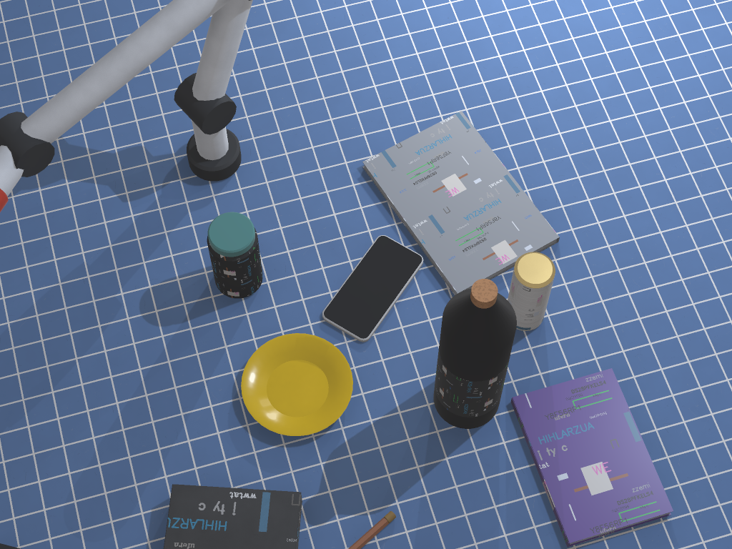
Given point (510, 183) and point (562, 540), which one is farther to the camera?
point (510, 183)

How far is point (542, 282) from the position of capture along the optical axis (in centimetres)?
177.4

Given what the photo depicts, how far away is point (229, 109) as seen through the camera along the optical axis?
6.173 feet

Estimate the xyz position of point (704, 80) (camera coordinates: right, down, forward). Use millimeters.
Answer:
(508, -291, 2085)

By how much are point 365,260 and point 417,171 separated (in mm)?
161

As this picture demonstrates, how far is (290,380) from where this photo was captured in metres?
1.850

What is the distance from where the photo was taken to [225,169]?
1.978m

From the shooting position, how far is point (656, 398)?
1.843 metres

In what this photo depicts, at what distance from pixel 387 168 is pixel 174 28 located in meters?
0.406

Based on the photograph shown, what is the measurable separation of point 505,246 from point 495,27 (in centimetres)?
39.4

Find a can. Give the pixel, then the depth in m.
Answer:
[531, 289], 1.777 m

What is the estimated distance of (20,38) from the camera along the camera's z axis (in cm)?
212.0

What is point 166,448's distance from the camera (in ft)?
5.936

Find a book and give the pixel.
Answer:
(590, 457)

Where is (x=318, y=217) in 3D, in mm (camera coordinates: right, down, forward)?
(-68, -81, 1973)

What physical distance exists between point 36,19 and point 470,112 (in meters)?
0.683

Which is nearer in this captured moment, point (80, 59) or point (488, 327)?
point (488, 327)

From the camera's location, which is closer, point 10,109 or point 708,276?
point 708,276

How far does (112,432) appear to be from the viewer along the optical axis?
182.0 centimetres
